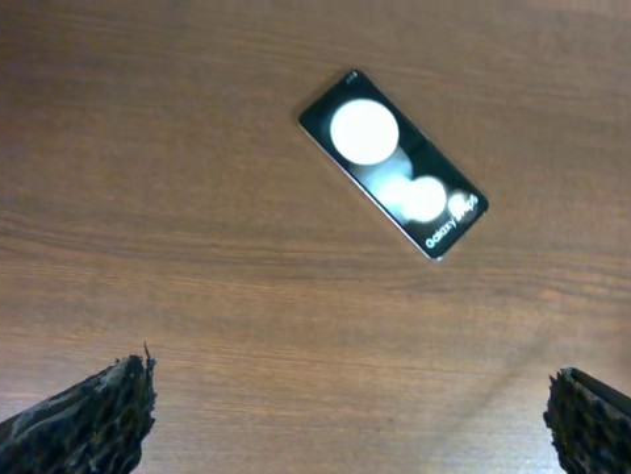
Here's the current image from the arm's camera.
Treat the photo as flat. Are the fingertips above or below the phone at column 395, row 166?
below

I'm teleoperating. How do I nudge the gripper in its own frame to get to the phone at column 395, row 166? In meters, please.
right: 0.029 meters / down: 0.030 meters / forward: 0.272 meters

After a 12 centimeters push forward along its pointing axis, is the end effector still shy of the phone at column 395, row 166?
yes

